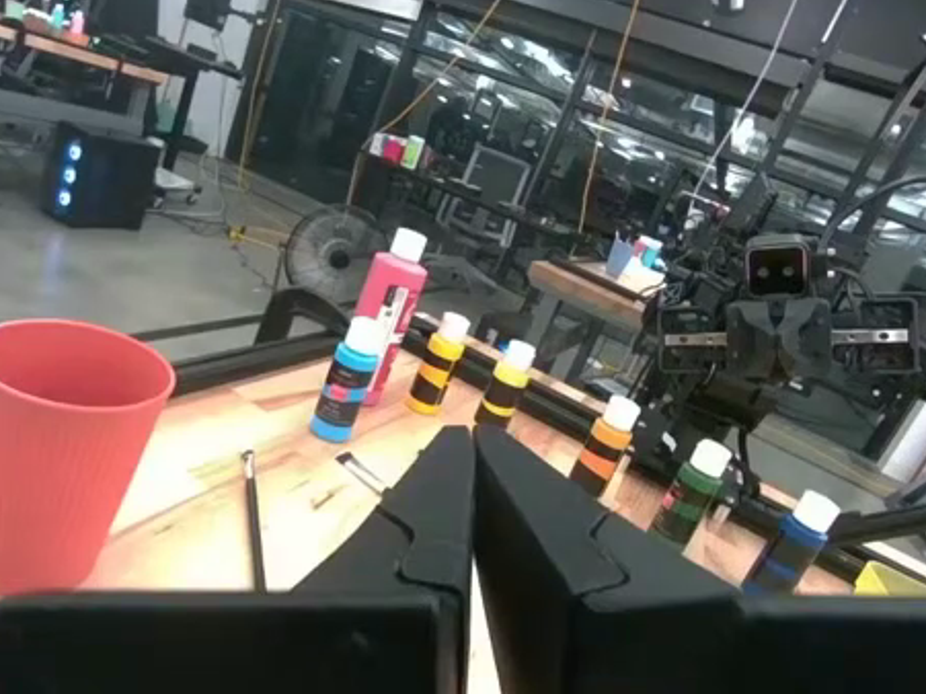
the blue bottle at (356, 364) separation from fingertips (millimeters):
410
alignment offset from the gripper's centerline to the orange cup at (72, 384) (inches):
6.6 to the left and 2.7 down
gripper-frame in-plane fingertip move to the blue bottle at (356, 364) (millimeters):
62 to the left and 145 down
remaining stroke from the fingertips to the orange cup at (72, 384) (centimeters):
17.5
